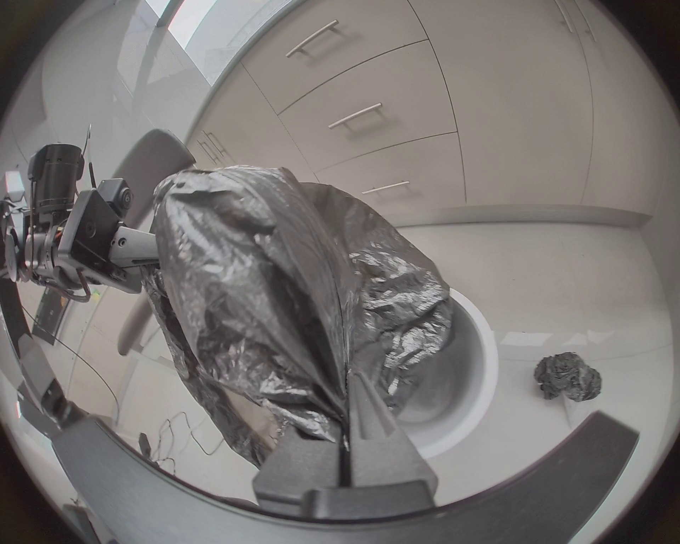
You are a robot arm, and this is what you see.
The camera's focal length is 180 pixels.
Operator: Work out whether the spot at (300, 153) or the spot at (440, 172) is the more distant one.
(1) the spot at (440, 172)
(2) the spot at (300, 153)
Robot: 2
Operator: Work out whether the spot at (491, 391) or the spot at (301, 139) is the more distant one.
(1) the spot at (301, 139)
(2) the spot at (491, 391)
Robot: 1
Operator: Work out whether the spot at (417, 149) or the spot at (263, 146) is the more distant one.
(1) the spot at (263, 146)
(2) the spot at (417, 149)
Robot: 1
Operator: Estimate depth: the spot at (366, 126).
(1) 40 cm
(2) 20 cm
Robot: 1
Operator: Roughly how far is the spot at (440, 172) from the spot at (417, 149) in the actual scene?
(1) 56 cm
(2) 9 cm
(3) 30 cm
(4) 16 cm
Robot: 2
